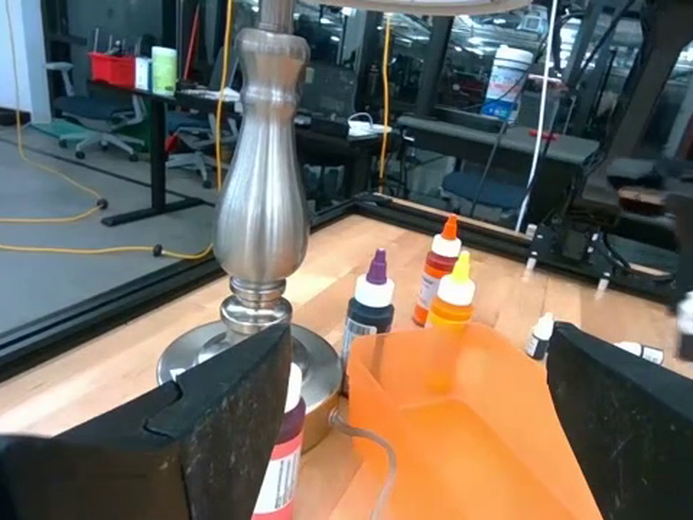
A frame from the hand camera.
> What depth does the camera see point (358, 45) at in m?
approx. 3.00 m
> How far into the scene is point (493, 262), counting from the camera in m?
approx. 0.72 m
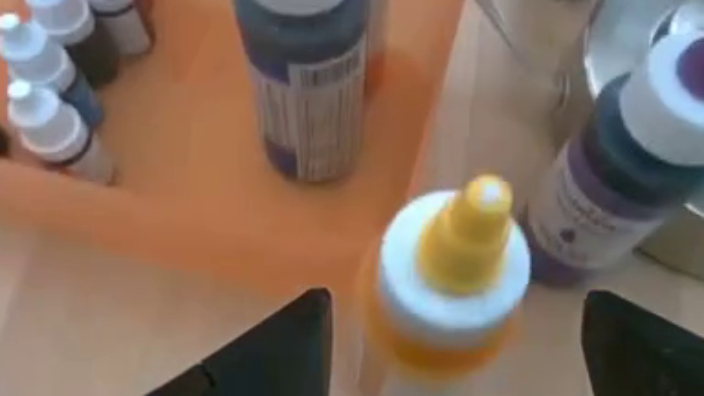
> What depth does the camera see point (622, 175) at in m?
approx. 0.14 m
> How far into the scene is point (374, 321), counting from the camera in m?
approx. 0.11 m
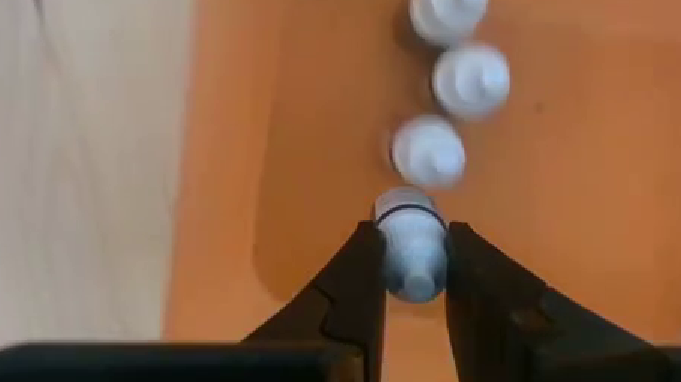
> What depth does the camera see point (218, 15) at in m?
approx. 0.15 m
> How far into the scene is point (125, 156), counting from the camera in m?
approx. 0.16 m
